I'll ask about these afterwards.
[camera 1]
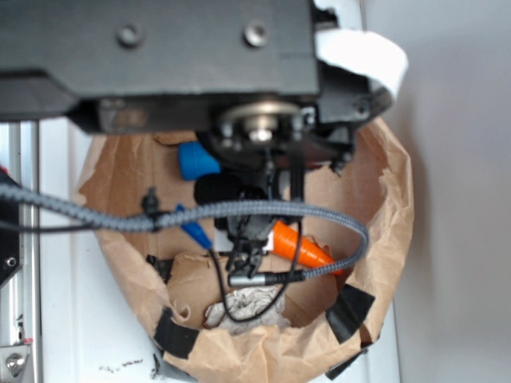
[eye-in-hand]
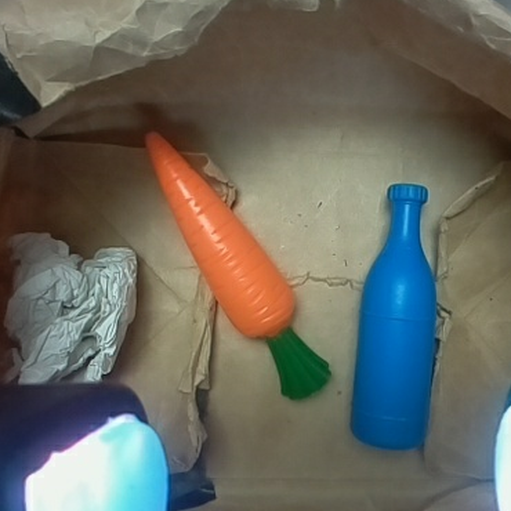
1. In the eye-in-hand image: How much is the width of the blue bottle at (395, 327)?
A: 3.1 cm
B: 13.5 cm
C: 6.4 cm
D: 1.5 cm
A: 3.1 cm
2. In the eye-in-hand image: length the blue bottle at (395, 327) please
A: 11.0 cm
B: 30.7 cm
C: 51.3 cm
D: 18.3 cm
A: 11.0 cm
